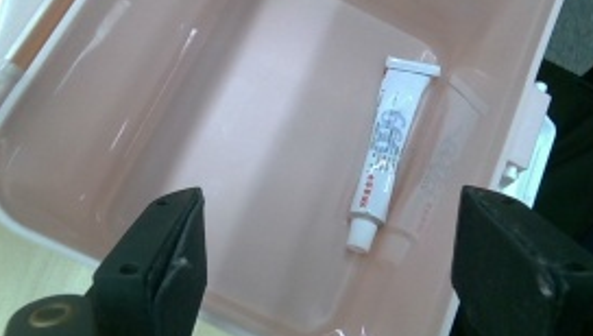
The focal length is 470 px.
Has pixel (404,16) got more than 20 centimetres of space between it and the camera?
yes
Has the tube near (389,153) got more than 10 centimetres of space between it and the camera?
yes
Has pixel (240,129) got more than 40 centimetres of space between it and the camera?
no
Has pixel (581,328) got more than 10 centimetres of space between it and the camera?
no
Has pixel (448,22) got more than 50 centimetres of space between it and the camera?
no
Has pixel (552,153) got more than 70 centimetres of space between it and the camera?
no
